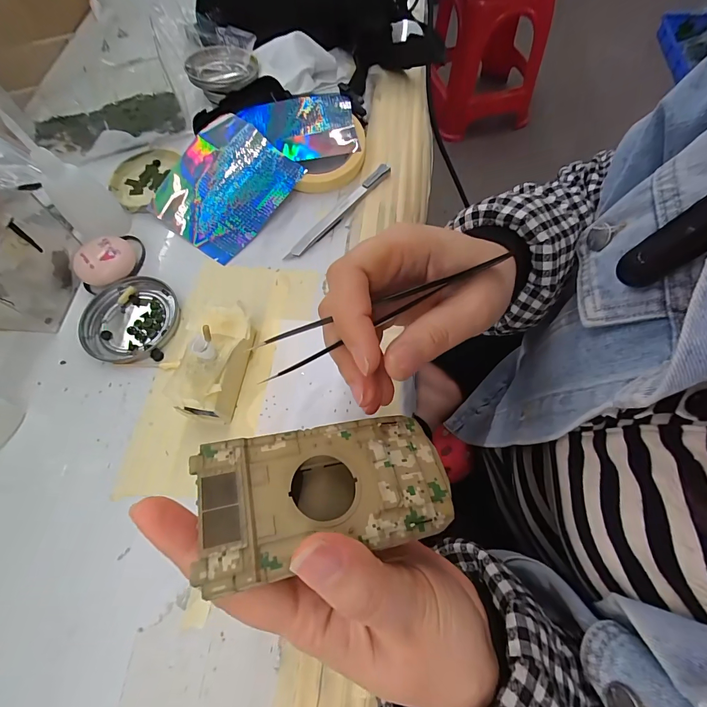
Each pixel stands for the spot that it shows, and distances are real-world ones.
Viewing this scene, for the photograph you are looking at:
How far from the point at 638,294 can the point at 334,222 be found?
9.46 inches

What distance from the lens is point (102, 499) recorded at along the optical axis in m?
0.250

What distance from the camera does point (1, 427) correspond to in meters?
0.271

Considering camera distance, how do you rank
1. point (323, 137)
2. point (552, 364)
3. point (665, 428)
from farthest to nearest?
point (323, 137), point (552, 364), point (665, 428)

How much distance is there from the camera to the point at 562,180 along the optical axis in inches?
12.28

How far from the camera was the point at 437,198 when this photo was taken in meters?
1.448

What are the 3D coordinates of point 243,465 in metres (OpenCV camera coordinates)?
(-0.041, 0.042, 0.134)

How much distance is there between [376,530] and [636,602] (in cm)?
12.9

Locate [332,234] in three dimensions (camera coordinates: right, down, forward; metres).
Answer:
(-0.020, -0.111, 0.334)

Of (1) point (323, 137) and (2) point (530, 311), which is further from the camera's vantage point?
(1) point (323, 137)

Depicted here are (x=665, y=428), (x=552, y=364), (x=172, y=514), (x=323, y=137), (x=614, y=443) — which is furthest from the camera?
(x=323, y=137)

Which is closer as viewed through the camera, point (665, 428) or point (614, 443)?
point (665, 428)

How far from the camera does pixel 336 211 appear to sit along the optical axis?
0.337 metres

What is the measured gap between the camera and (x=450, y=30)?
4.374 ft

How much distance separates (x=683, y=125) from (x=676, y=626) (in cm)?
24.7

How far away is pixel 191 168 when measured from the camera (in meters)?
0.346

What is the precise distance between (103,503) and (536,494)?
1.063ft

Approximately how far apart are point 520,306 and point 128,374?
299mm

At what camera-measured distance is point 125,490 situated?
0.248m

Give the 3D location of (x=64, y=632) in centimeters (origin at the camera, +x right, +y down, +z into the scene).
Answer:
(-17.9, 17.3, 22.1)

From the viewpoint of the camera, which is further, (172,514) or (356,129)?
(356,129)

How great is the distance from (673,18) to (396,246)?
2.861 metres

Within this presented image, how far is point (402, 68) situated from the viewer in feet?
1.398
